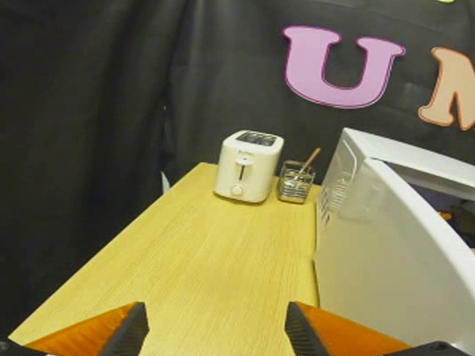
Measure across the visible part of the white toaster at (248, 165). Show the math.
Real size ≈ 11.9 cm
Edges: (219, 159), (274, 172)
Size in pixels = √((274 − 219)² + (172 − 159)²) = 57 px
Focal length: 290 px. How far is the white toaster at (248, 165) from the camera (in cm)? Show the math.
Distance from the camera = focal length × real size ÷ size in pixels = 290 × 11.9 ÷ 57 = 60.5 cm
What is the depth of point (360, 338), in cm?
9.4
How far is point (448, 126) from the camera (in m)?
0.571
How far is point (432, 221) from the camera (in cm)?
19.4
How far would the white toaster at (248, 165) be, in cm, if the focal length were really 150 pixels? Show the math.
Distance from the camera = focal length × real size ÷ size in pixels = 150 × 11.9 ÷ 57 = 31.3 cm
